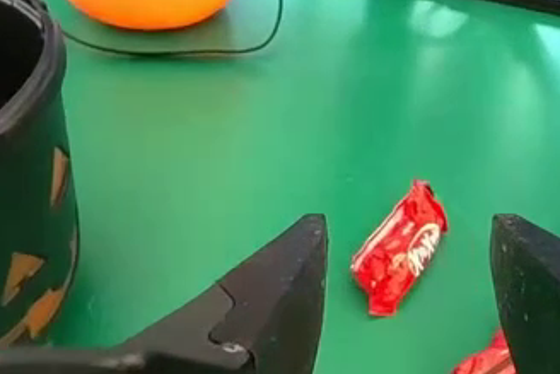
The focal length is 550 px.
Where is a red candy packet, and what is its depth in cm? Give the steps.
Location: (390, 263)
Endpoints: (374, 231), (424, 266)
Size in pixels = sqrt((424 - 374)**2 + (266 - 231)**2) = 61 px
Actual size ~ 3.4 cm
Distance from the camera = focal length * actual size / size in pixels = 550 * 3.4 / 61 = 30.7 cm
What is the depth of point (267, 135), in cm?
37.8
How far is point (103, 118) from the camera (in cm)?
37.1
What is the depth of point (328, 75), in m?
0.44
